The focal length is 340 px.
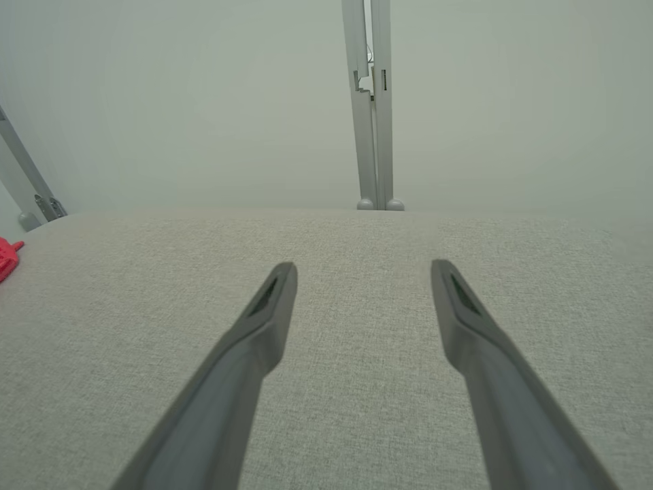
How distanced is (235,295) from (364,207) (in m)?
0.494

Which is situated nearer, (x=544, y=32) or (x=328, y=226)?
(x=328, y=226)

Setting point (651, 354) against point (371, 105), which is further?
point (371, 105)

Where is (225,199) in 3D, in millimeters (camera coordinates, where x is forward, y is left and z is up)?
(875, 255, 115)

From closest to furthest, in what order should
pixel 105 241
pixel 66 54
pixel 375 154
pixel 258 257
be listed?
pixel 258 257
pixel 105 241
pixel 375 154
pixel 66 54

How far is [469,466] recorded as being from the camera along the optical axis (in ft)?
0.594

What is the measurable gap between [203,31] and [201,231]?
45.1cm

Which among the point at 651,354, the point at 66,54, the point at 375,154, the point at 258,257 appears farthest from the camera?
the point at 66,54

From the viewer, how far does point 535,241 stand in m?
0.341

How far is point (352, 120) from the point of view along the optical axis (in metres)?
0.669

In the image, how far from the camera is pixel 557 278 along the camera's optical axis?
29.0 centimetres

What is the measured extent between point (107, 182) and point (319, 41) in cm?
72.1

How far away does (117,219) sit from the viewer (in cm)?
52.7

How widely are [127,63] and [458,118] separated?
2.317ft

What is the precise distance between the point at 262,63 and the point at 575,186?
648 millimetres

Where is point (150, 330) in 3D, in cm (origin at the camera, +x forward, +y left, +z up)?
(30.4, 15.3, -7.5)

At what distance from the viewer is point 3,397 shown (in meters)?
0.271

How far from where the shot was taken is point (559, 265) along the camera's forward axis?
0.999ft

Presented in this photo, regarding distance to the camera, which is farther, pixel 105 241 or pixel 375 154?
pixel 375 154

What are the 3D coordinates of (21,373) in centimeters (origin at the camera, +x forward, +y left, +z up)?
(28.8, 25.5, -10.7)

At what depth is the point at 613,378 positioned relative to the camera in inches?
8.10

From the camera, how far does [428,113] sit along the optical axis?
0.618m

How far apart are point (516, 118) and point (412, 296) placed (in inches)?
18.65
